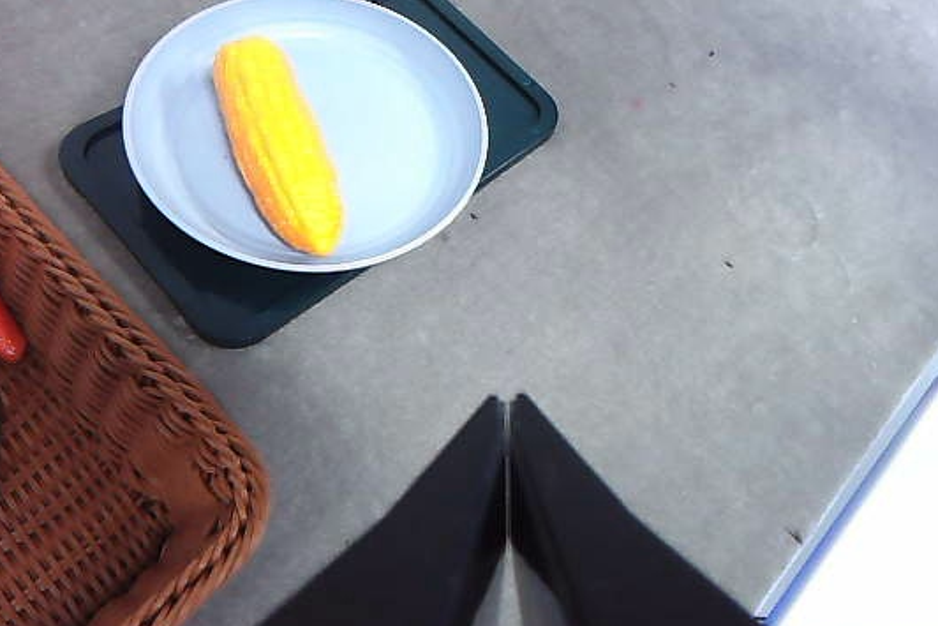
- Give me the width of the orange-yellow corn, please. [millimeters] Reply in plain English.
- Somewhere near 50 mm.
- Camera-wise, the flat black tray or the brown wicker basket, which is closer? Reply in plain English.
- The brown wicker basket, by the look of it.
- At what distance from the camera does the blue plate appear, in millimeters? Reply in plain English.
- Somewhere near 506 mm.
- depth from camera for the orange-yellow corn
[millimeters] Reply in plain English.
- Roughly 444 mm from the viewpoint.
